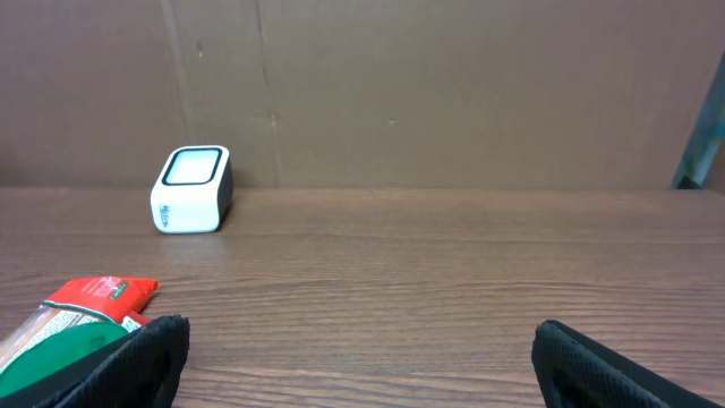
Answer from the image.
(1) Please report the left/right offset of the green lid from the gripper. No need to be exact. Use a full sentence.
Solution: To line the gripper up with the green lid, it needs to move 7 inches left.
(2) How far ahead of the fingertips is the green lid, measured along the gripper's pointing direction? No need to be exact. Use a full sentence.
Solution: The forward offset of the green lid from the gripper's fingertips along the tool axis is 4 inches.
